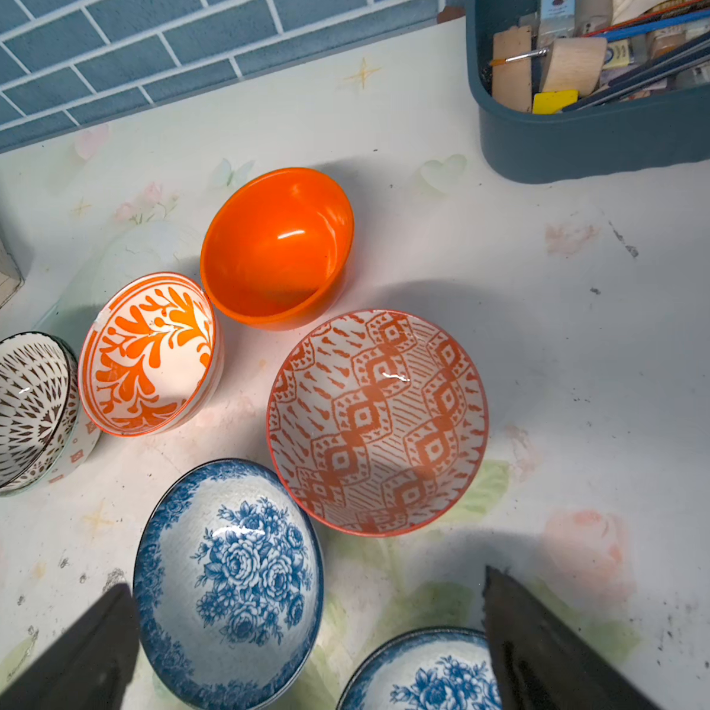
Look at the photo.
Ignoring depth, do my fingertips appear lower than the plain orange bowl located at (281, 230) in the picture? yes
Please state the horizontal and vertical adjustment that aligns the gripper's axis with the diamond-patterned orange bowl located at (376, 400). right by 1.9 inches; down by 1.9 inches
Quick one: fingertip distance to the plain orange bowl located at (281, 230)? 10.4 inches
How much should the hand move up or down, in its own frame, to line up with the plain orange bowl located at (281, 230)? up by 1.5 inches
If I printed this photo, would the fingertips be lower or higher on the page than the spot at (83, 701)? higher
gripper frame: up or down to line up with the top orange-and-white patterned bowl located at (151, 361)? down
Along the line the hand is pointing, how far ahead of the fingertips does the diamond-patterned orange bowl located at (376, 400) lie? 6.4 inches
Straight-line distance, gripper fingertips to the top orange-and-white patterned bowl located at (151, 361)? 10.3 inches
